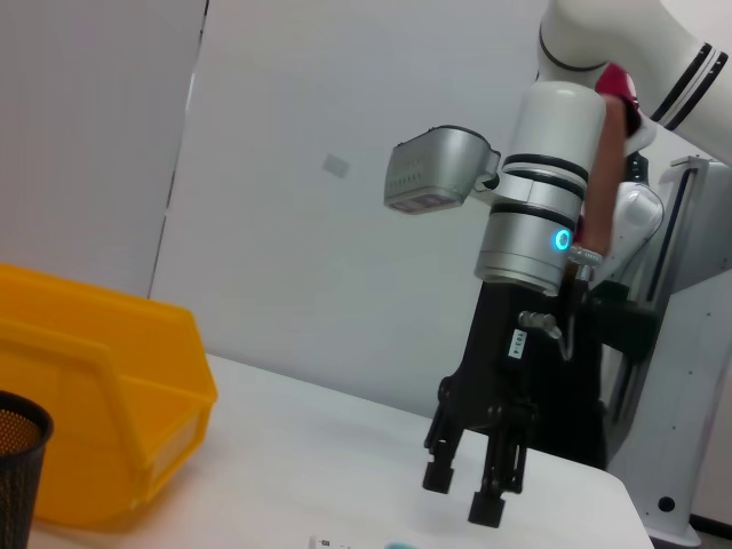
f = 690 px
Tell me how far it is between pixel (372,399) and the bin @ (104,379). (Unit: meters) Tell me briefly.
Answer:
approx 0.485 m
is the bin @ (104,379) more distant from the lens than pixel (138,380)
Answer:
No
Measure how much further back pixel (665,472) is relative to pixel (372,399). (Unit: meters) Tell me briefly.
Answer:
About 1.099 m.
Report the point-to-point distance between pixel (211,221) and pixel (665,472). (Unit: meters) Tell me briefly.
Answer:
That's roughly 1.625 m.
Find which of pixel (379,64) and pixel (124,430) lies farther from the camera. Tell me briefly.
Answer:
Pixel (379,64) is the farther one.
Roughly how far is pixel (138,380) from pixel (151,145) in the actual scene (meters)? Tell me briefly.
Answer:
Close to 0.404 m.
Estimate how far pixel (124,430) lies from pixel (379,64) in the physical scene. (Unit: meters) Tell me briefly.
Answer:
approx 0.562 m
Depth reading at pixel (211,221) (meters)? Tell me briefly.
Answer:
It's 0.866 m away.
